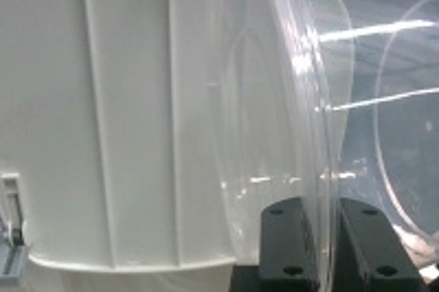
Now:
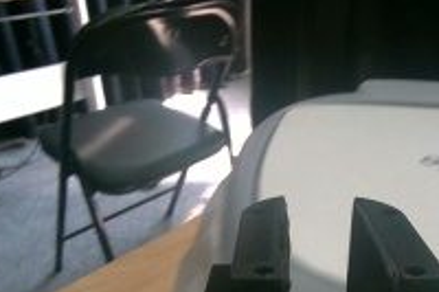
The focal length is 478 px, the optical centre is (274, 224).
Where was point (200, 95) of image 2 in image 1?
hidden
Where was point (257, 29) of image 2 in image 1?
hidden
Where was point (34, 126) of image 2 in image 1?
out of view
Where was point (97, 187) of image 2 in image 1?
out of view
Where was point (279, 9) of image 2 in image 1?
hidden
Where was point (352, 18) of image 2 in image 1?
hidden
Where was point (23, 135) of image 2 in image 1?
out of view
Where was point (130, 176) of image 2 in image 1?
out of view
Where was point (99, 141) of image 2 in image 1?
out of view
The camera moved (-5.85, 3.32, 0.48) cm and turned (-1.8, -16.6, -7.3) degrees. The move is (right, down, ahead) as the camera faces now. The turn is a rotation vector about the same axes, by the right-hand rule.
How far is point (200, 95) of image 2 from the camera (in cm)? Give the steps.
Match in image 1: hidden, so can't triangulate
Estimated depth ≈ 251.6 cm
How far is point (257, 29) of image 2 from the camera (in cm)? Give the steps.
Match in image 1: hidden, so can't triangulate
Estimated depth ≈ 148.3 cm
